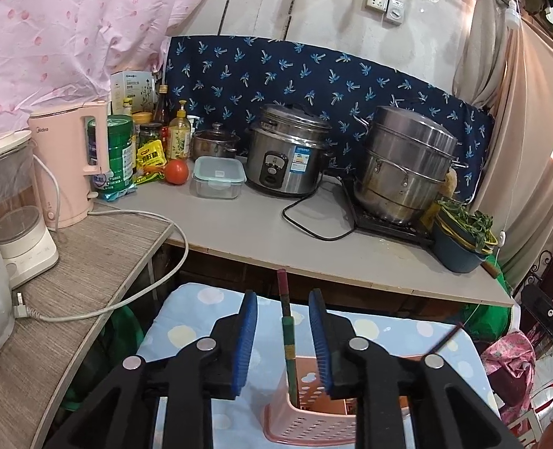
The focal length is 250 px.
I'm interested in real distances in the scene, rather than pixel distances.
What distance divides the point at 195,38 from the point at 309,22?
0.47 meters

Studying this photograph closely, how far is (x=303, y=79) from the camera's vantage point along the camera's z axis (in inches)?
32.81

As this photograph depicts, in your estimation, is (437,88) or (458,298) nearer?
(458,298)

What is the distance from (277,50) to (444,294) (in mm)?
975

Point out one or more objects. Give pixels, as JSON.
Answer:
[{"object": "green-and-red chopstick", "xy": [288, 342]}]

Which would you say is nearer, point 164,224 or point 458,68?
point 164,224

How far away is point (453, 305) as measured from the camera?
702mm

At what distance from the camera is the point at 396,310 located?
728 millimetres

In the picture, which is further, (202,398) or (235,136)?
(235,136)

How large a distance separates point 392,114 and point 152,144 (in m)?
0.74

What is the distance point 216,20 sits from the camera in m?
0.81

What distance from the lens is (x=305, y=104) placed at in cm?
88.8

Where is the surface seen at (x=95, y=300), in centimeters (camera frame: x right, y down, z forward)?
(-26.7, 10.9, 28.8)

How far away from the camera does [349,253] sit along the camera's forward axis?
0.59 m

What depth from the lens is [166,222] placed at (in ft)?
1.64

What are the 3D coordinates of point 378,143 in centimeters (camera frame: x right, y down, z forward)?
(28.6, -23.2, 64.5)

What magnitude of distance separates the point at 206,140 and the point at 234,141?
0.10 metres

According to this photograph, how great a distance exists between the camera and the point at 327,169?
106.4 cm
